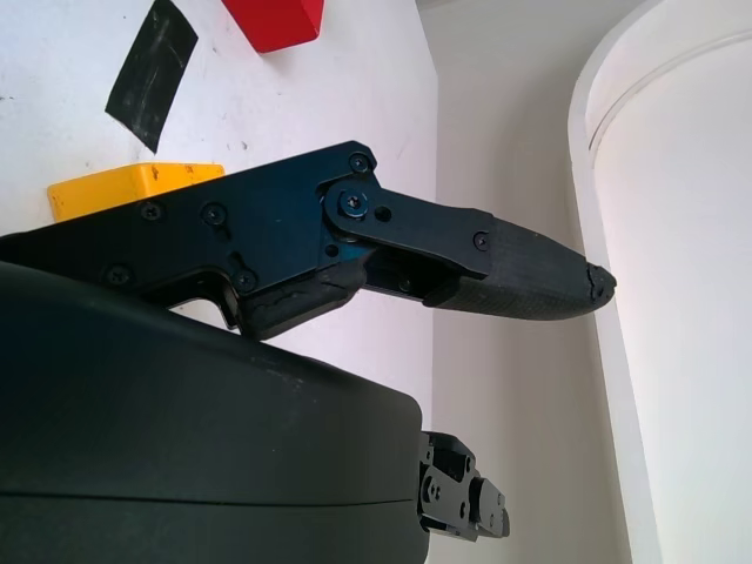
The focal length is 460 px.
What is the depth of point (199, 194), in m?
0.080
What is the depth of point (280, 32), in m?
0.301
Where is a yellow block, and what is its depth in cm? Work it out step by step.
Pixel: (123, 186)
Endpoints: (51, 204), (206, 163)
Size in pixels = √((206 - 51)² + (204 - 163)²) = 160 px
Actual size ≈ 5.7 cm
Distance = focal length · actual size / size in pixels = 460 · 5.7 / 160 = 16.4 cm
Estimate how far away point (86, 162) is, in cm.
18.5
